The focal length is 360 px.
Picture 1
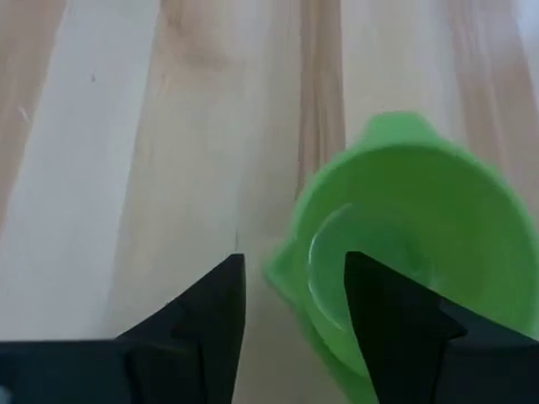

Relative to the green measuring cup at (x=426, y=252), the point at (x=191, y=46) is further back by 3 centimetres.
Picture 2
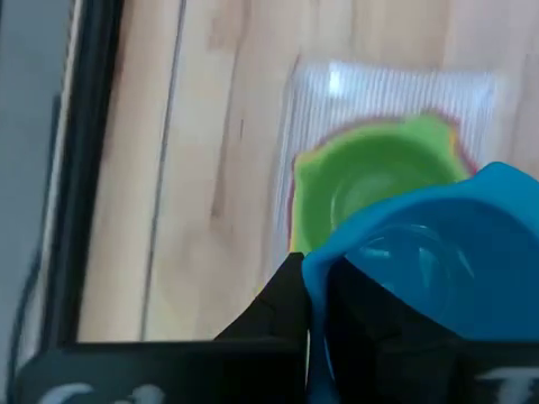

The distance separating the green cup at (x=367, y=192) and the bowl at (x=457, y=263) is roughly 5 centimetres.
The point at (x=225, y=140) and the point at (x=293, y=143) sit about 5 centimetres from each other.
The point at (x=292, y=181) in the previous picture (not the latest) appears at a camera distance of 14 centimetres.
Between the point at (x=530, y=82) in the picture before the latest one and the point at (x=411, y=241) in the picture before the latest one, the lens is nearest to the point at (x=411, y=241) in the picture before the latest one.
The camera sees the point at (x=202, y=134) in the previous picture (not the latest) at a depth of 15 centimetres.
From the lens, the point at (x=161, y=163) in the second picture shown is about 26 centimetres away.
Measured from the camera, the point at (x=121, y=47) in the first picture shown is 16 centimetres away.
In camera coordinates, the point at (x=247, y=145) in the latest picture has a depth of 24 centimetres.
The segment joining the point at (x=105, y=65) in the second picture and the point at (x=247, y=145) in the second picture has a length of 13 centimetres.
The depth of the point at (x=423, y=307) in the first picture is 7 centimetres.
